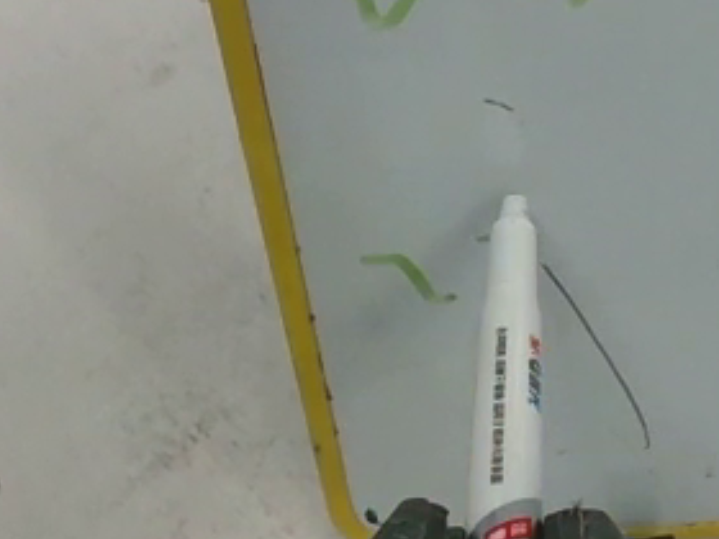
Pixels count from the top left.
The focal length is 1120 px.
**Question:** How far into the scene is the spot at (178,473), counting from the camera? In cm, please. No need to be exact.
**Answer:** The depth is 30cm.

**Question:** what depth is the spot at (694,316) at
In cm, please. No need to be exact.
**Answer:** The camera is 22cm from the spot at (694,316).

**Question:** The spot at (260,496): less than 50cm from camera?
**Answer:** yep

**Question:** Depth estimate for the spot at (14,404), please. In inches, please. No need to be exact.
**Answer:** Somewhere near 12in.

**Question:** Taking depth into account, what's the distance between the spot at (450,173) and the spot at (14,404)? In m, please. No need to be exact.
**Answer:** Roughly 0.17m.

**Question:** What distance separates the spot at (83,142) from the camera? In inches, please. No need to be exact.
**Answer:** About 14in from the camera.

